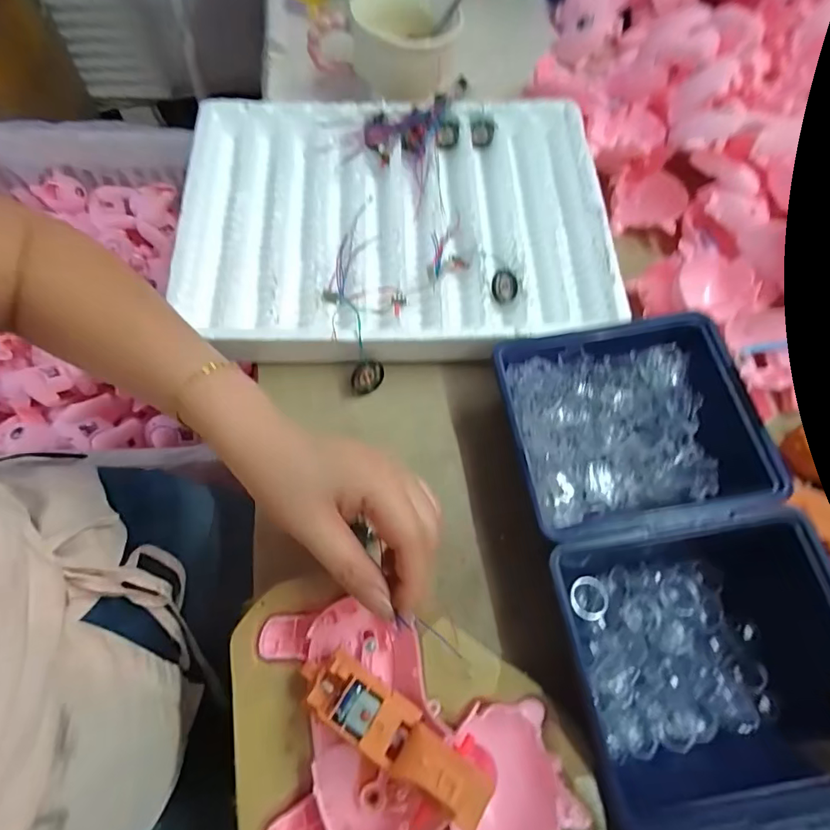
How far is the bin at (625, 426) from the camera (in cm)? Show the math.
Opposite edges: (518, 449), (750, 398)
Actual size ≈ 17.2 cm
Size in the image = √((750 − 518)² + (449 − 398)²) = 238 px
Focal length ≈ 470 px
Distance = focal length × actual size / size in the image = 470 × 17.2 / 238 = 34.0 cm
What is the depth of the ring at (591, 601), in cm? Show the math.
Opposite edges: (589, 575), (589, 622)
Actual size ≈ 3.2 cm
Size in the image = 622 − 575 = 47 px
Distance = focal length × actual size / size in the image = 470 × 3.2 / 47 = 32.0 cm
